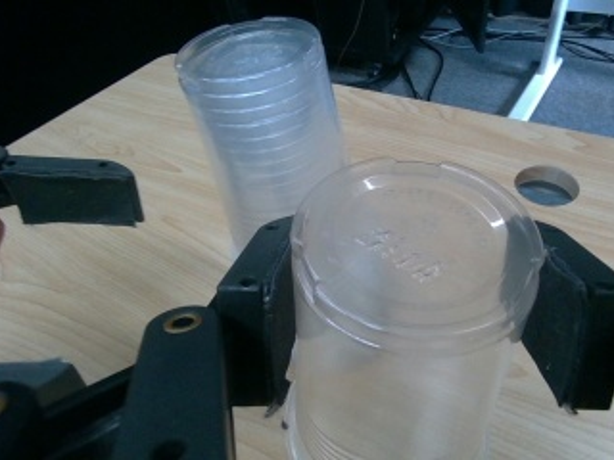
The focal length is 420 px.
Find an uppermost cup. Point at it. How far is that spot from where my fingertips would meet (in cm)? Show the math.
Where the fingertips would meet: pixel (396, 253), depth ≈ 11.2 cm
Uppermost cup: pixel (250, 56), depth ≈ 13.3 cm
Ahead = object depth - fingertip depth = 13.3 - 11.2 = 2.1 cm
Right of the fingertips ≈ -4.5 cm
Down from the fingertips ≈ -6.2 cm
Total distance = √(ahead² + right² + down²) = √(2.1² + (-4.5)² + (-6.2)²) = 7.9 cm
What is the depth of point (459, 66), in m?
1.742
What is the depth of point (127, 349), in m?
0.277
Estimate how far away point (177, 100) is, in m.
0.505
